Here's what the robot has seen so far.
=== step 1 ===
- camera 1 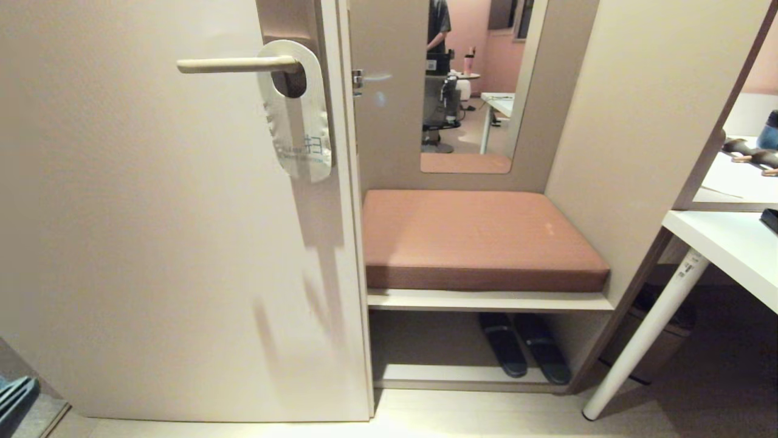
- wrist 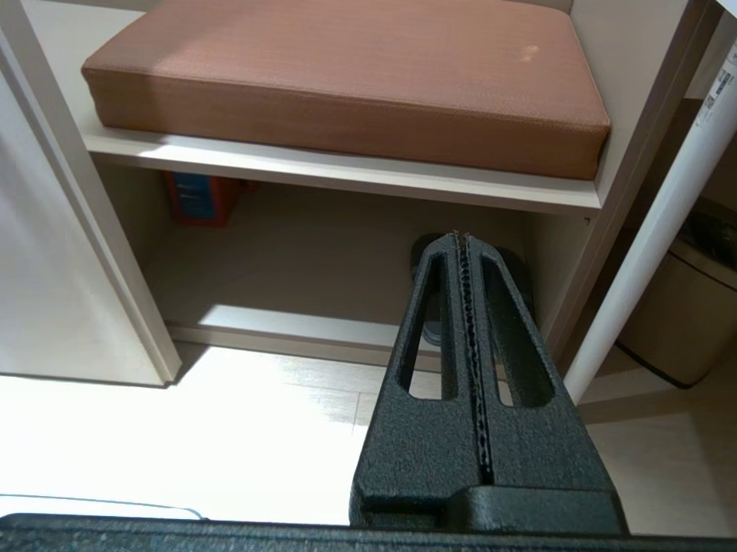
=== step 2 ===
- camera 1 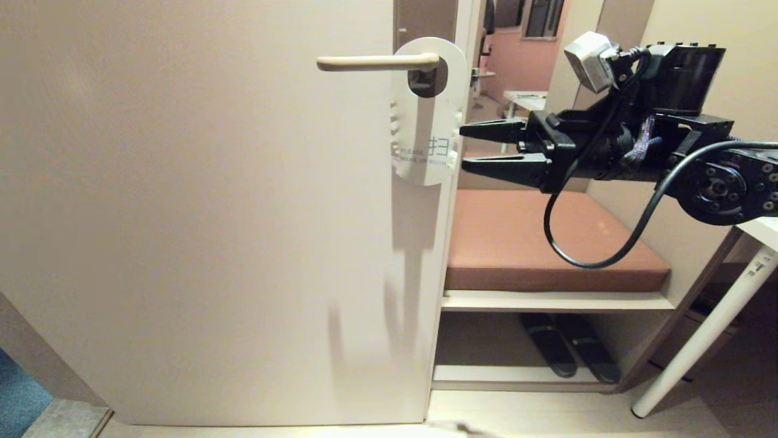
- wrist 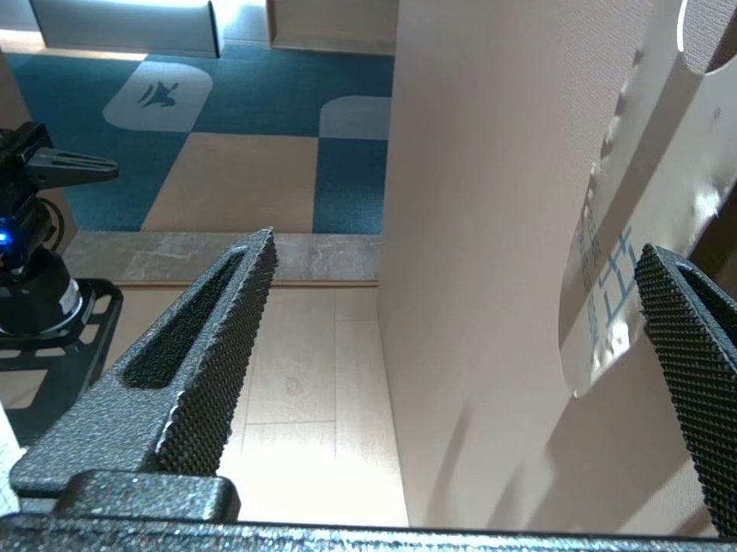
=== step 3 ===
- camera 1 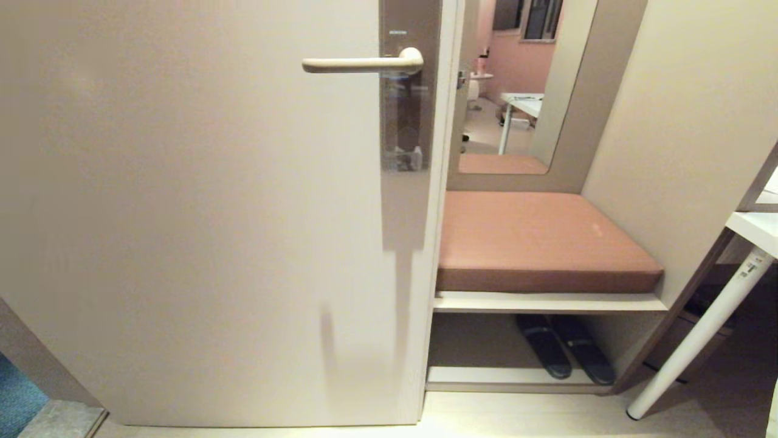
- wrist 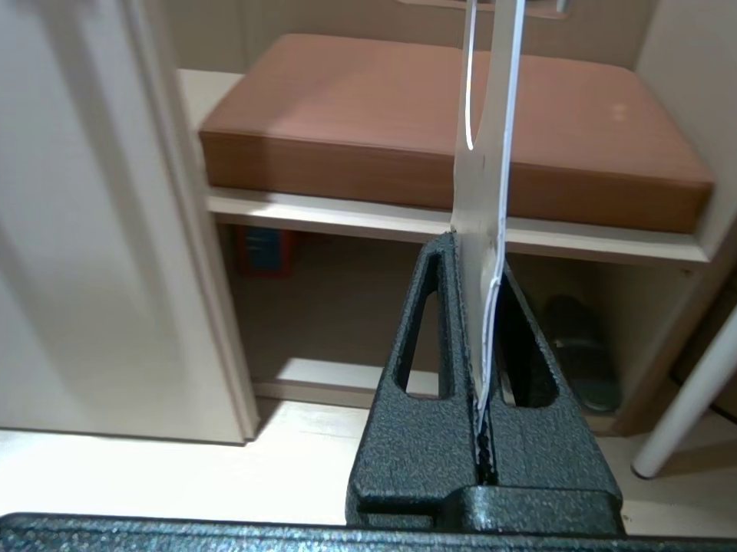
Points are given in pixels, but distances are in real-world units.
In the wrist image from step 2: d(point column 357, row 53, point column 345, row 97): 23.8in
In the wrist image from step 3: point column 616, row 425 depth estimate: 34.0in
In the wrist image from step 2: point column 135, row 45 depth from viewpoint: 104.2in
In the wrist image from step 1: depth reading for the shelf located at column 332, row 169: 26.7in
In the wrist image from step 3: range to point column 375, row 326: 40.6in
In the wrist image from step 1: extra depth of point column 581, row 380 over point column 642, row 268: 6.6in
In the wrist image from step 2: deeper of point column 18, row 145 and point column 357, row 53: point column 357, row 53
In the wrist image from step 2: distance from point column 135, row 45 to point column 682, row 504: 120.0in
